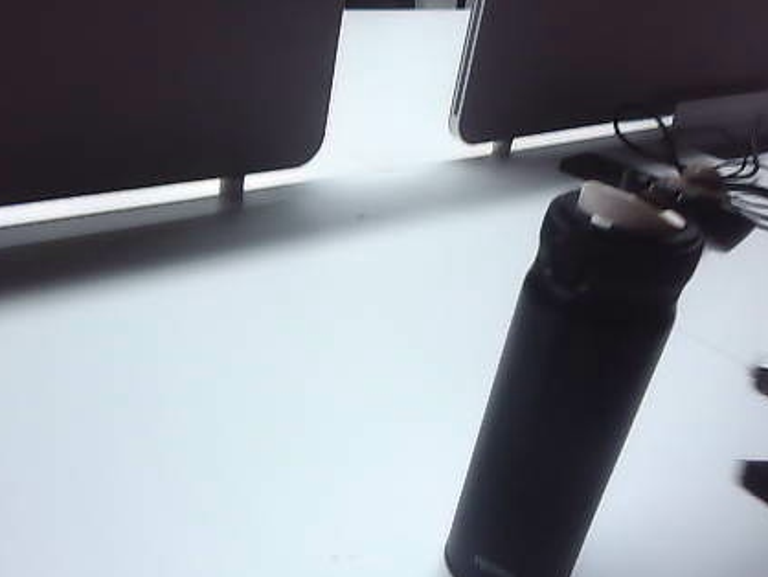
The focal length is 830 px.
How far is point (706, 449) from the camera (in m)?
0.557
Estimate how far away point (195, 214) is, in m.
0.749
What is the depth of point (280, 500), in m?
0.456
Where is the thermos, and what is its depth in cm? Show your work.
Pixel: (564, 421)
Opposite edges: (499, 366), (632, 419)
Apparent size = √((632 - 499)² + (419 - 366)²) = 143 px
True size ≈ 6.1 cm
Depth = focal length × true size / apparent size = 830 × 6.1 / 143 = 35.4 cm
